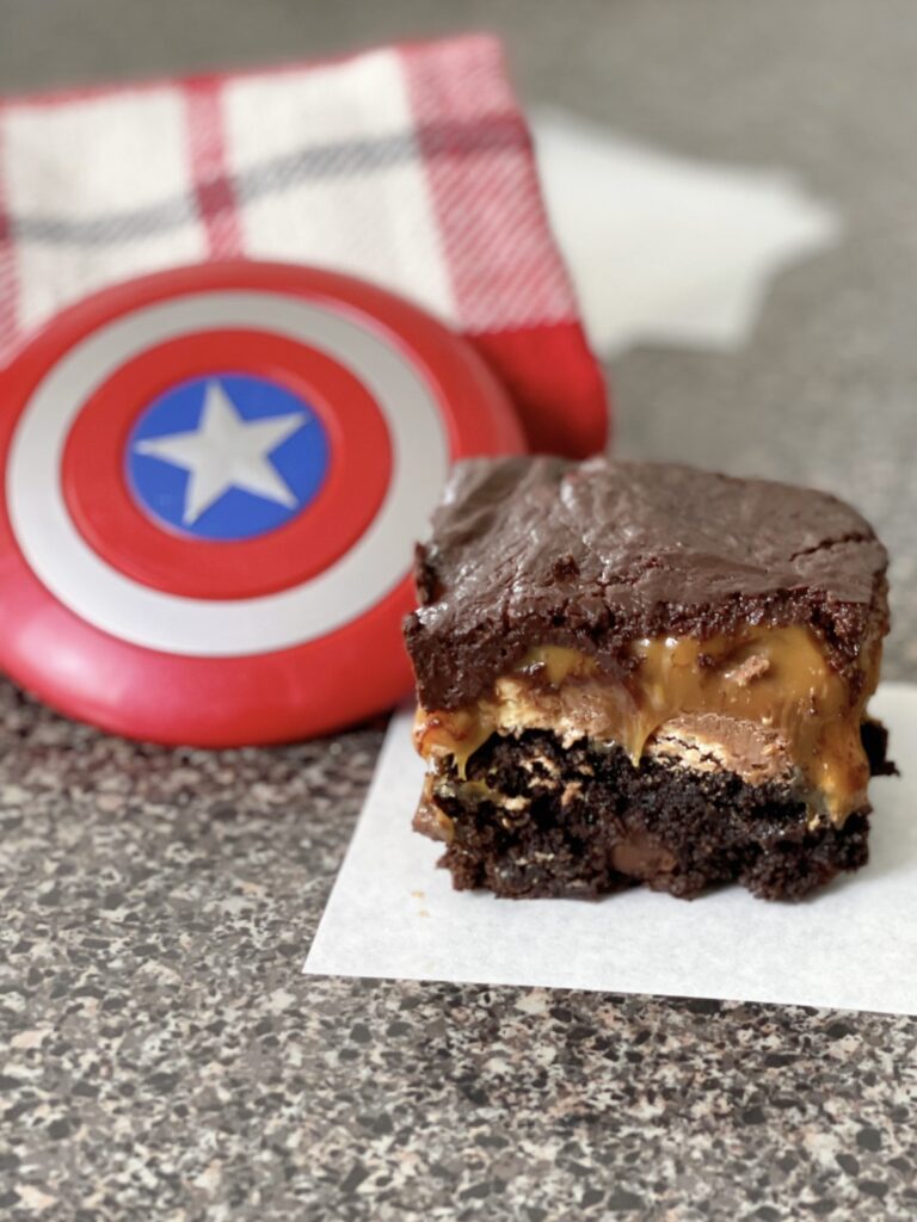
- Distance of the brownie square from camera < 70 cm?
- yes
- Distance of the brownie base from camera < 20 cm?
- no
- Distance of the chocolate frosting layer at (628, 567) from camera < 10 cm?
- no
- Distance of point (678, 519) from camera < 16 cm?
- no
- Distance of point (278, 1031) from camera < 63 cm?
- yes
